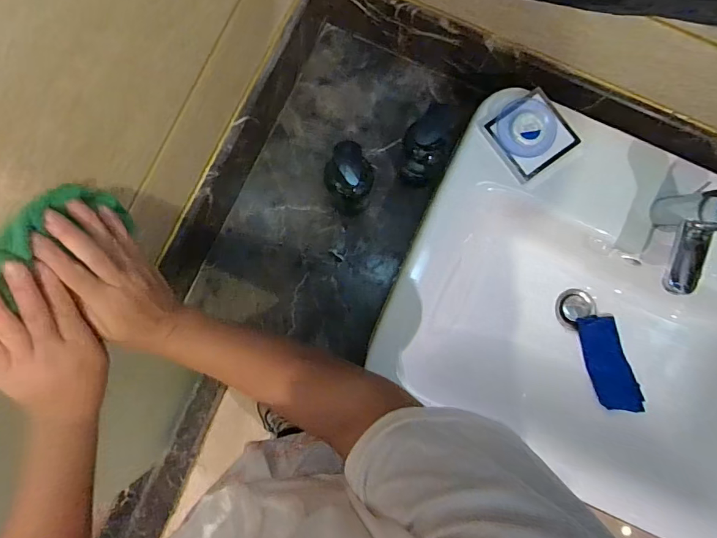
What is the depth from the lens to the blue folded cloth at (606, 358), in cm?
64.8
